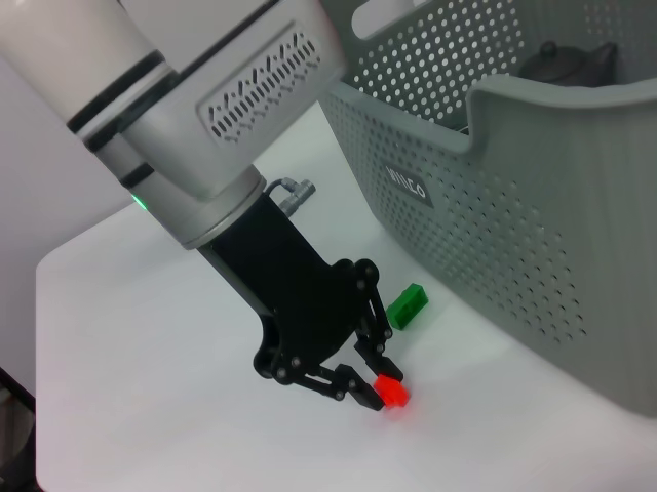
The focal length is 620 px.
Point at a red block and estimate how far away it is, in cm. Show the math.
Pixel: (391, 392)
Opposite edges: (382, 374), (401, 407)
Span in pixels = sqrt((401 - 382)^2 + (407 - 374)^2) = 38 px
True span: about 2.3 cm
Depth = focal length * true span / span in pixels = 620 * 2.3 / 38 = 37.5 cm
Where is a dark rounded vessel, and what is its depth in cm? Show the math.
Pixel: (573, 63)
Opposite edges: (525, 63), (615, 64)
Span in pixels = sqrt((615 - 525)^2 + (64 - 63)^2) = 90 px
True span: about 7.3 cm
Depth = focal length * true span / span in pixels = 620 * 7.3 / 90 = 50.3 cm
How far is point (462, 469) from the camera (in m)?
0.33
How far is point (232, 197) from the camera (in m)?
0.28
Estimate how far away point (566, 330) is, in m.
0.31
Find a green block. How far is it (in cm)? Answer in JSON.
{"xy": [407, 303], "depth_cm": 42.7}
